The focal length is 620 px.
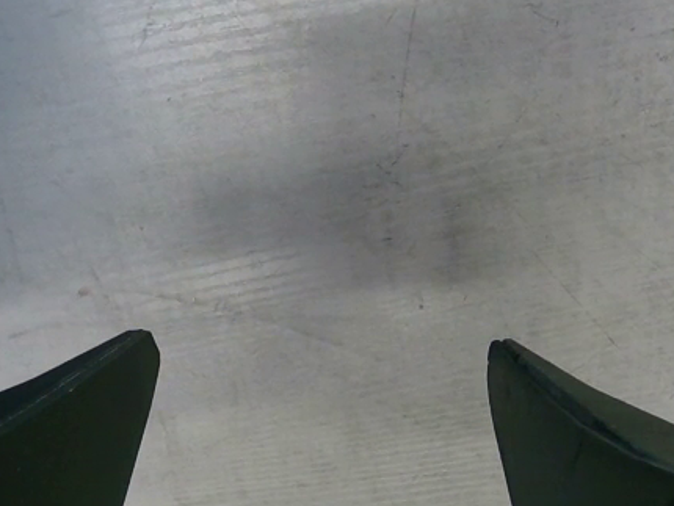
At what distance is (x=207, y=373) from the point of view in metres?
0.217

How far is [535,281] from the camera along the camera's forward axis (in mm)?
204

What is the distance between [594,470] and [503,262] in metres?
0.121

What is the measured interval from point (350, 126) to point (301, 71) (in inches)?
0.84

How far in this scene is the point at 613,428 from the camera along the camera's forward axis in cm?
8.7

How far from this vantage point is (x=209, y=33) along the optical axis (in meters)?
0.181

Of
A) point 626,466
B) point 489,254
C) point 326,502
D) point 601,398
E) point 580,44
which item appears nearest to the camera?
point 626,466

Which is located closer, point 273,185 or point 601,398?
point 601,398

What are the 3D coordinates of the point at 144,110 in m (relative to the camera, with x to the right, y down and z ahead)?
(-0.058, -0.043, 0.188)

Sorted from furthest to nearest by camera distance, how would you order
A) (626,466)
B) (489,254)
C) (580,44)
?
(489,254) > (580,44) > (626,466)

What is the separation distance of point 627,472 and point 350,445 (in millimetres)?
160

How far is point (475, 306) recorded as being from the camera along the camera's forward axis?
207 millimetres

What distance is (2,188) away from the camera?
19.6cm

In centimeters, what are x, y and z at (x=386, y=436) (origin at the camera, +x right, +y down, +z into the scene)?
(1.8, 6.8, 22.4)

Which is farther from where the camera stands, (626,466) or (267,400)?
(267,400)

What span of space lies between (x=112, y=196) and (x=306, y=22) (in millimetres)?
81

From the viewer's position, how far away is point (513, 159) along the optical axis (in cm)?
19.1

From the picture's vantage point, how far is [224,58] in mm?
183

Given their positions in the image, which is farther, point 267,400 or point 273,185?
point 267,400

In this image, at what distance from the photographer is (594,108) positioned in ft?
0.610

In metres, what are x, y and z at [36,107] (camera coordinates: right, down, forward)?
(-0.091, -0.044, 0.188)

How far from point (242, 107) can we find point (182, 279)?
2.37 inches

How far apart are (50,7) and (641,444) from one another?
184 millimetres
